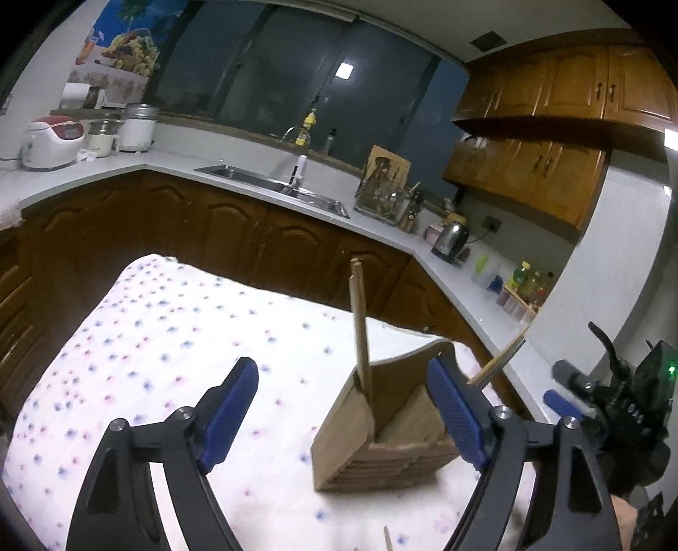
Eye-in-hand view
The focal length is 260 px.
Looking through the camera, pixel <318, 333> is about 0.449 meters away.
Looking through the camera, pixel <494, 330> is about 0.720 meters away.
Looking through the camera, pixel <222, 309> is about 0.399 meters away.
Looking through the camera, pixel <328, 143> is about 1.527 meters away.
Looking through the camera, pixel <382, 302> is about 1.409 meters away.
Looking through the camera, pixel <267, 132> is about 1.504 meters away.
